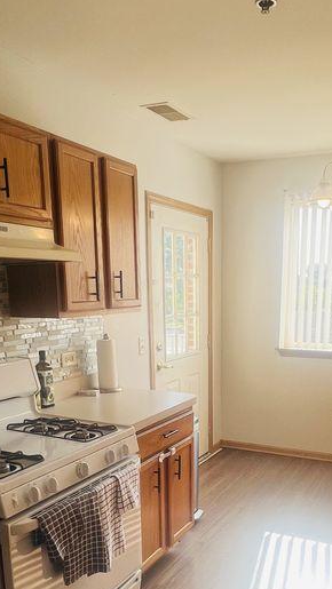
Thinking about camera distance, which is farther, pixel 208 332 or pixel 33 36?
pixel 208 332

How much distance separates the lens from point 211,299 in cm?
491

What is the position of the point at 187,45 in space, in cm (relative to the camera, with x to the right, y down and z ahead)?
(11, -108, 269)

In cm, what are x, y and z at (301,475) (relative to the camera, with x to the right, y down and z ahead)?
(117, 156, 424)

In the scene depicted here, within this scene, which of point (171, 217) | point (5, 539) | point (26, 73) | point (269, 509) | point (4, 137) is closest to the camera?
point (5, 539)

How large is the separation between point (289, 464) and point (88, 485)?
293cm

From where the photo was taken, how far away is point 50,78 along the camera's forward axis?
3117 mm

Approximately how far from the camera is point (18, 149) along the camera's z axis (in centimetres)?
248

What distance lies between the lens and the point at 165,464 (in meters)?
2.79

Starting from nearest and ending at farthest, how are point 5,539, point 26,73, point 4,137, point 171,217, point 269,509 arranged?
point 5,539 < point 4,137 < point 26,73 < point 269,509 < point 171,217

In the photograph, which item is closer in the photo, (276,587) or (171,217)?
(276,587)

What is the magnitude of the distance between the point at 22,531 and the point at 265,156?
396 cm

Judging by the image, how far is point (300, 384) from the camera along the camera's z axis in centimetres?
474

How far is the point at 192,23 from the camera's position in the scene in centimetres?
248

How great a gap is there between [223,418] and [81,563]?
3.36m

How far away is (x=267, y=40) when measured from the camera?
2603 mm

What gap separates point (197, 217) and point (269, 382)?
1.64 metres

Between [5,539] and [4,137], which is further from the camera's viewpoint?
[4,137]

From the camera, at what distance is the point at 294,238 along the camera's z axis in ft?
15.9

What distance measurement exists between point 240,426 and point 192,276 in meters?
1.60

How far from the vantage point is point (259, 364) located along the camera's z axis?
16.3 ft

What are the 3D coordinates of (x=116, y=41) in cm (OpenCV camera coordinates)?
(-21, -108, 269)

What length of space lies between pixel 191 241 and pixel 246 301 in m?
0.85
